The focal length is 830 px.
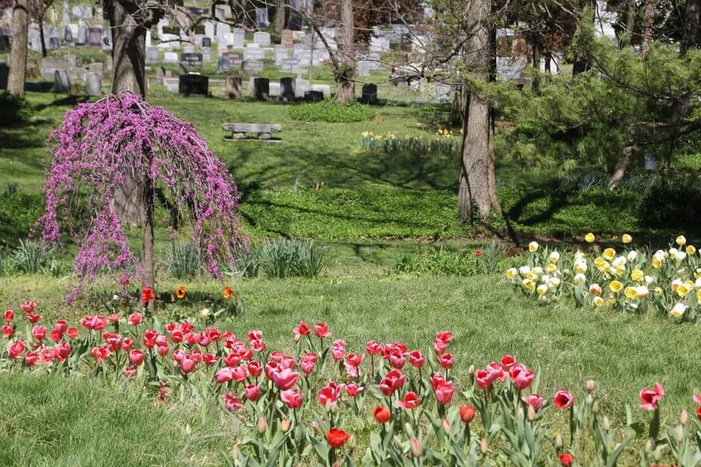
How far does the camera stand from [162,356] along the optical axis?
5.28 m

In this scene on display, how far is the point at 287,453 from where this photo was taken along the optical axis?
403 cm

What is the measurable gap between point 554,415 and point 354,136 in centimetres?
1832

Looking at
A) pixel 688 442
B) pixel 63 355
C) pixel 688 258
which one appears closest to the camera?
pixel 688 442

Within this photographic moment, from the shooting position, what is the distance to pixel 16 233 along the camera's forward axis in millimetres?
12309

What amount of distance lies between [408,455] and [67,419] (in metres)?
1.89

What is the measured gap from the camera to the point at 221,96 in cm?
2986

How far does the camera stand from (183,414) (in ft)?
15.2

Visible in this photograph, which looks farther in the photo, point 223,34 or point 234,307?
point 223,34

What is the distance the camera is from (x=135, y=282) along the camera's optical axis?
922 centimetres

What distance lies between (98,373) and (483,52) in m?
9.01

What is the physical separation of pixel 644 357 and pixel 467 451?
2896mm

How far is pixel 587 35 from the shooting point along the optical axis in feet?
29.4

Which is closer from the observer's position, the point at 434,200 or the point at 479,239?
the point at 479,239

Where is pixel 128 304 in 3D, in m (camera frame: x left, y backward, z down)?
(2.17, -8.15, 0.69)

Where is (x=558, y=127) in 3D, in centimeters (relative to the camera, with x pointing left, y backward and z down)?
(-241, -965, -122)

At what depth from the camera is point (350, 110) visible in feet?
85.8

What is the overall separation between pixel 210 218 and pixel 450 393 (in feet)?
12.5

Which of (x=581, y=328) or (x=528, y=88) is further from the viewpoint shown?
(x=528, y=88)

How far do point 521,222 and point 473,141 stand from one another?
1775 mm

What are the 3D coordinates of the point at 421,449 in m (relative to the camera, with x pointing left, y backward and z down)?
(-0.30, -3.51, 0.91)

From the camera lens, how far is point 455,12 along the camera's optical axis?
44.0 ft

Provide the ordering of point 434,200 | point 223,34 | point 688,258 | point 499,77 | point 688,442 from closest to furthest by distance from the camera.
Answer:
1. point 688,442
2. point 688,258
3. point 499,77
4. point 434,200
5. point 223,34
